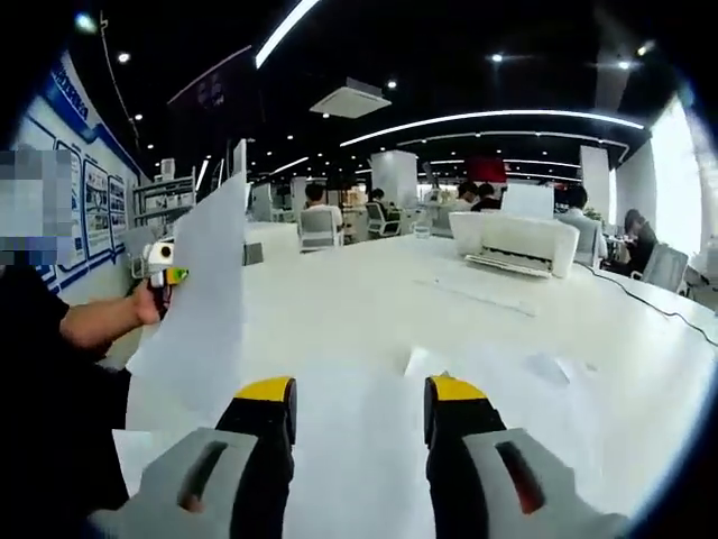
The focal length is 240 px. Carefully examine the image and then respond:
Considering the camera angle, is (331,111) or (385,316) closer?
(385,316)

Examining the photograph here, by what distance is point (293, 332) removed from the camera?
0.329 m

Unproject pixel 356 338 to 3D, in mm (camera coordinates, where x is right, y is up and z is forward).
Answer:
(-4, -89, 313)

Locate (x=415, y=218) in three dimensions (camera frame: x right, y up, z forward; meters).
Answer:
(0.845, 0.820, 3.420)

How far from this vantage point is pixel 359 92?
2.473 meters

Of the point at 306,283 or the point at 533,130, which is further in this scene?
the point at 533,130

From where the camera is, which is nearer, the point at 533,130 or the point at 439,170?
the point at 533,130

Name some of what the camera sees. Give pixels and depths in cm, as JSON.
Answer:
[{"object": "held sheets", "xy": [200, 303], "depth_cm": 26.7}, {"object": "table", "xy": [370, 303], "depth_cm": 42.0}, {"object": "printer", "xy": [514, 244], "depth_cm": 59.3}]

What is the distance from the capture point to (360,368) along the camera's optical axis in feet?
0.823

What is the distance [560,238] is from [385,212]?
3413 millimetres

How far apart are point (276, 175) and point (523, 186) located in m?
5.441

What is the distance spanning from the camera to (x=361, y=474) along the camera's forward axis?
12.5cm

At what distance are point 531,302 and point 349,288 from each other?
0.379 meters

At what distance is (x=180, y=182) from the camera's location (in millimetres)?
3531

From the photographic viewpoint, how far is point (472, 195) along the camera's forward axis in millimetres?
2421

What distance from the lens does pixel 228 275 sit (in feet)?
0.808

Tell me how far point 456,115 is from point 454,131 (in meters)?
1.308

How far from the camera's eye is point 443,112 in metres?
3.317
